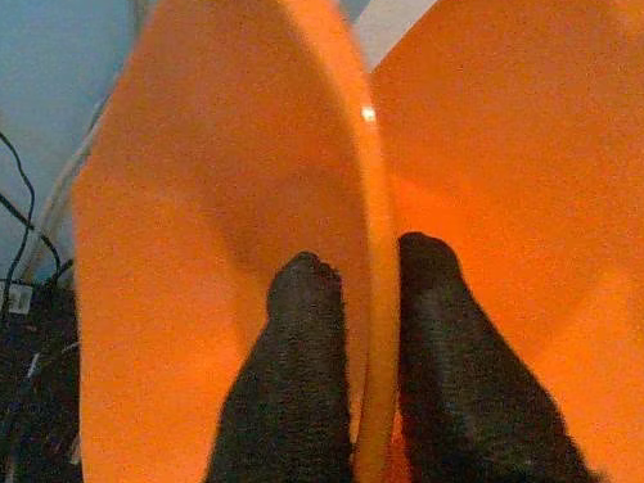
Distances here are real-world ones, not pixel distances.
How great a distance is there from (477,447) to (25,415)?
0.442 m

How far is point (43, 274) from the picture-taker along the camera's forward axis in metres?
0.496

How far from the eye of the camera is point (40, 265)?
0.494 meters

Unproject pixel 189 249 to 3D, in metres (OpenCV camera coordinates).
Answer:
(-0.053, 0.004, 0.212)

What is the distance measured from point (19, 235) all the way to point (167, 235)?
1.126 feet

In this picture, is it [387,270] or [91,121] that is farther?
[91,121]

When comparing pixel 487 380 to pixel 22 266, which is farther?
pixel 22 266

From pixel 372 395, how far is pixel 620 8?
119mm

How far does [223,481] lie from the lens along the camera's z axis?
2.25 inches

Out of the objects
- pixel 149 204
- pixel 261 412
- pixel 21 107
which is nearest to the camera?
pixel 261 412

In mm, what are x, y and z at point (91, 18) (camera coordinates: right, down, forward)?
(-178, -172, 401)

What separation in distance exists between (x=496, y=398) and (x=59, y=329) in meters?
0.451

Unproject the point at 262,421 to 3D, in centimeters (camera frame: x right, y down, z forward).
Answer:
(-0.7, 2.1, 6.1)

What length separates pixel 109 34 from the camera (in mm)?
411

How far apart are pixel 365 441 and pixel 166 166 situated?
0.150 m

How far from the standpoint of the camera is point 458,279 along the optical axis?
0.253 ft

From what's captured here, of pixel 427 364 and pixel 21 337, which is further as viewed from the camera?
pixel 21 337

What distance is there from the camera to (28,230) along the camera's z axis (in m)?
0.478

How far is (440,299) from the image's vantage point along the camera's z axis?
73mm

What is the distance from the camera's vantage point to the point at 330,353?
6.9 centimetres

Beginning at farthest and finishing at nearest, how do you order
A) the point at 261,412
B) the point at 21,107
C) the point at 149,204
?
the point at 21,107, the point at 149,204, the point at 261,412

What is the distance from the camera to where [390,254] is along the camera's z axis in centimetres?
7.8
